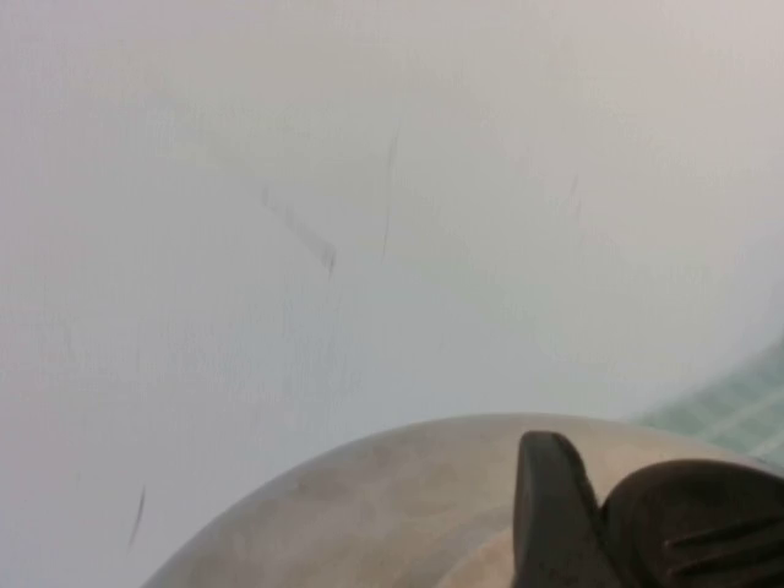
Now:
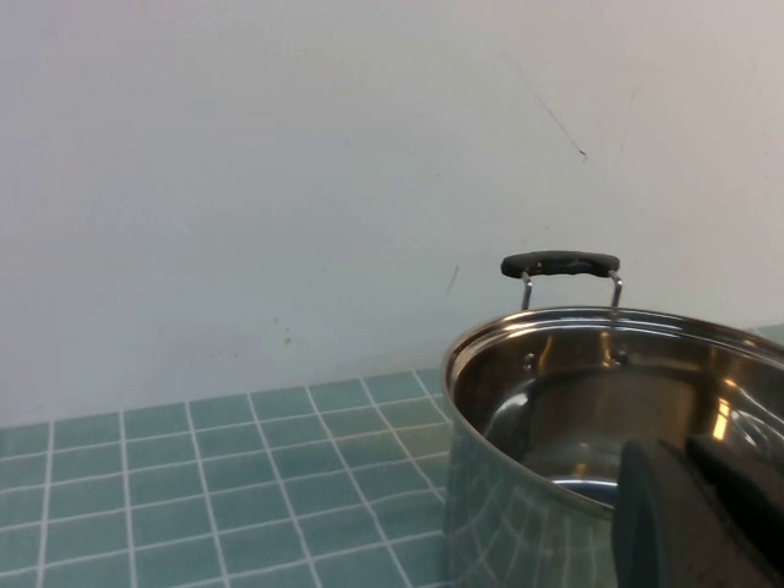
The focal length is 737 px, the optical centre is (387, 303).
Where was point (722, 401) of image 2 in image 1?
out of view
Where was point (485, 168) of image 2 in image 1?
[190, 336]
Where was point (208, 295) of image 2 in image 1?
out of view
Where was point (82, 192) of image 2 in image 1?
out of view
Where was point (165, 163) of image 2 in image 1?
out of view
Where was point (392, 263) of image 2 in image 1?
[38, 520]
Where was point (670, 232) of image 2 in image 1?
[475, 370]
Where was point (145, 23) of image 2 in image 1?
out of view
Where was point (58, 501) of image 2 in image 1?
out of view
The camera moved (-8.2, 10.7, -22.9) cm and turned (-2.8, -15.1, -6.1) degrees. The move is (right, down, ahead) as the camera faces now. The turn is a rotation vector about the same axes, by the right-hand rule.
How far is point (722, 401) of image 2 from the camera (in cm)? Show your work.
Match in image 1: out of view, so can't triangulate
Depth by eye ≈ 45.9 cm
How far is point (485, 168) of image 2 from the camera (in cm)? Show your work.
Match in image 1: (190, 336)
Lens distortion: small
With the camera's turn undone = (190, 336) rotated by (2.8, 15.1, 6.1) degrees = (388, 289)
Parallax in y = 289 - 168 = 121 px
Pixels from centre = 289 - 303 = -14 px
Depth = (focal length × move down - pixels from centre × move ahead) / parallax = (737 × 10.7 - (-14) × (-22.9)) / 121 = (7885.9 - 320.6) / 121 = 7565.3 / 121 = 62.5 cm
